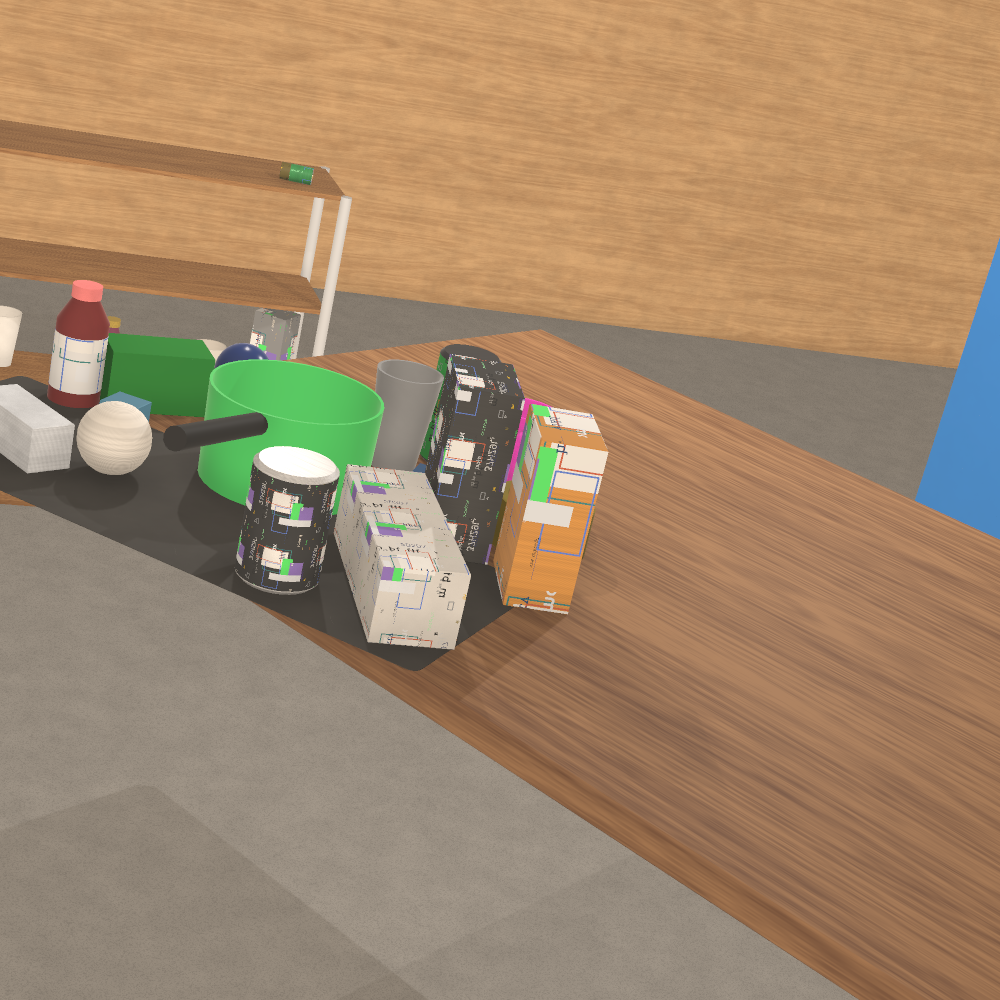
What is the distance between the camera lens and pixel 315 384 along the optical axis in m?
1.803

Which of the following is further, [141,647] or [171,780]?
[141,647]

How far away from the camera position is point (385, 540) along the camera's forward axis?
1.496 metres

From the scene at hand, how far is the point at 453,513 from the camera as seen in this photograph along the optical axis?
64.87 inches

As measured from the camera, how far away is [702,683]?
1.539m

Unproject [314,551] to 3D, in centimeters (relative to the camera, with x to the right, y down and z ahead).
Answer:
(-15.8, 4.4, 151.8)

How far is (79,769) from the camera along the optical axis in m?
2.660

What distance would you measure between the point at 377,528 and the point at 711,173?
4.150m

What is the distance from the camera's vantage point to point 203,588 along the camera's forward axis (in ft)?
10.824

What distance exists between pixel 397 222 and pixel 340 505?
3.706m

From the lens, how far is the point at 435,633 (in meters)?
1.485

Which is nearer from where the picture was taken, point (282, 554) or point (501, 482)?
point (282, 554)

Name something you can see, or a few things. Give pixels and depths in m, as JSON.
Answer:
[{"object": "box", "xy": [400, 558], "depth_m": 1.469}]

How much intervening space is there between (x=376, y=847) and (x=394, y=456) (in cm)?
98.5

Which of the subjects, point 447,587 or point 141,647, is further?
point 141,647

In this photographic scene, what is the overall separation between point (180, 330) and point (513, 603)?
3207mm

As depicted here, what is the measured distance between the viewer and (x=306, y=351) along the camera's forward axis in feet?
15.442

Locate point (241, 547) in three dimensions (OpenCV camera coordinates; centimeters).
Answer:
(-22.1, 4.1, 152.4)
